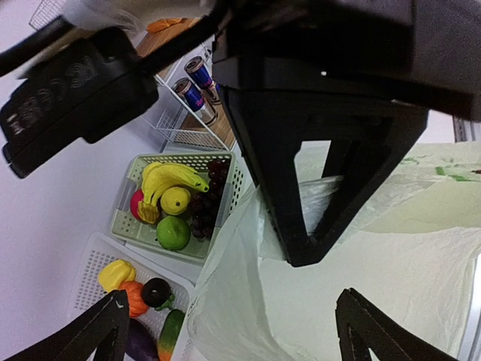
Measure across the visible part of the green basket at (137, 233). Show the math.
Actual size ≈ 21.7 cm
Opposite edges: (163, 252), (191, 153)
Apparent size = √((191 − 163)² + (252 − 153)²) = 103 px
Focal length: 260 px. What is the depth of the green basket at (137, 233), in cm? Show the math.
Distance from the camera = focal length × actual size ÷ apparent size = 260 × 21.7 ÷ 103 = 54.8 cm
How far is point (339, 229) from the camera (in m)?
0.095
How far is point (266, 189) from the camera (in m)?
0.075
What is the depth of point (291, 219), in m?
0.084
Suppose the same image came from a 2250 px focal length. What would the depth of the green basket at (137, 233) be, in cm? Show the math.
Distance from the camera = focal length × actual size ÷ apparent size = 2250 × 21.7 ÷ 103 = 474.0 cm
